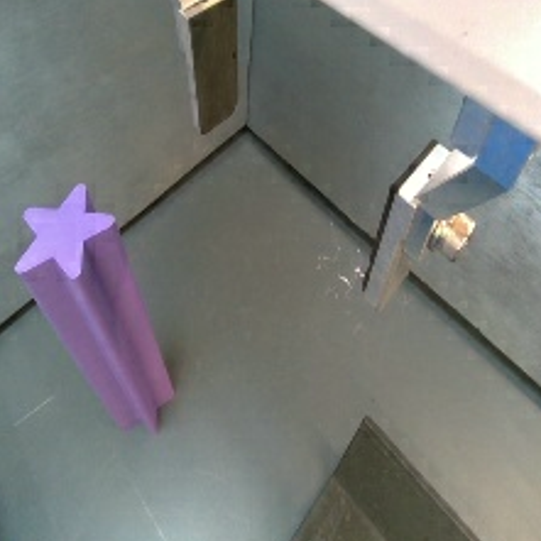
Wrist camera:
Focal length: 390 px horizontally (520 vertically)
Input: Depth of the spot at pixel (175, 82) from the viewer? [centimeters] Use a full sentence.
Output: Looking through the camera, the spot at pixel (175, 82) is about 38.0 centimeters away.
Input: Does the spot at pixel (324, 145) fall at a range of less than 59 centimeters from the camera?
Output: Yes.
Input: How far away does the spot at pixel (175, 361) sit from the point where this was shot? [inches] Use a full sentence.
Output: The camera is separated from the spot at pixel (175, 361) by 12.1 inches.
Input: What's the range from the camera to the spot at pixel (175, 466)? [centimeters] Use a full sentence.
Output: In this image, the depth of the spot at pixel (175, 466) is roughly 27.1 centimeters.
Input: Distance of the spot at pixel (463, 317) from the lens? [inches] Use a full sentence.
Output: From the viewpoint of this photo, the spot at pixel (463, 317) is 12.5 inches away.
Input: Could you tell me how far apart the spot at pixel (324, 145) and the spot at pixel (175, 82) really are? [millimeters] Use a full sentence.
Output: The real-world distance between the spot at pixel (324, 145) and the spot at pixel (175, 82) is approximately 157 millimeters.
